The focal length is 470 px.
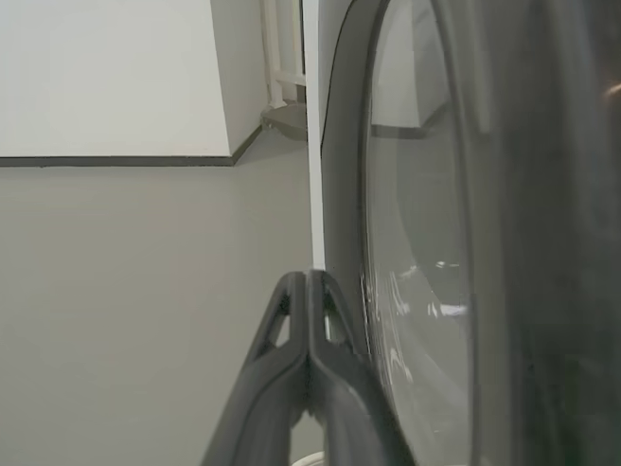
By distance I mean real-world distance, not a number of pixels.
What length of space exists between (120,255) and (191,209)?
253 millimetres

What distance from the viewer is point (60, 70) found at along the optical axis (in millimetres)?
1527

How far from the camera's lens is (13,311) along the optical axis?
36.73 inches

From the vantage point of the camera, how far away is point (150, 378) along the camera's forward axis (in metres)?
0.770

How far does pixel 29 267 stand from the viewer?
106.8 centimetres

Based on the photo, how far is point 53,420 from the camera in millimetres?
703

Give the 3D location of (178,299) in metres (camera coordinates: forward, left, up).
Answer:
(0.951, 0.272, -0.136)

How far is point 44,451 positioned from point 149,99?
46.56 inches

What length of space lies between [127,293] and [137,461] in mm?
409

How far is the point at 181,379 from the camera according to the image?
0.768 metres

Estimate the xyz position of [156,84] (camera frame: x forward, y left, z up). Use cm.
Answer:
(152.0, 52.0, 50.0)

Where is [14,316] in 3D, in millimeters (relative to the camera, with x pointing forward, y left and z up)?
(917, 598, -169)

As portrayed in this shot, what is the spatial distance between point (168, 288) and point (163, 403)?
0.308m

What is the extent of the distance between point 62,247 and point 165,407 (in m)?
0.627

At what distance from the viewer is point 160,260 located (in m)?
1.085

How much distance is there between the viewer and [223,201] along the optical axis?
1.346 metres

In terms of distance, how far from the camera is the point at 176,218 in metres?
1.259
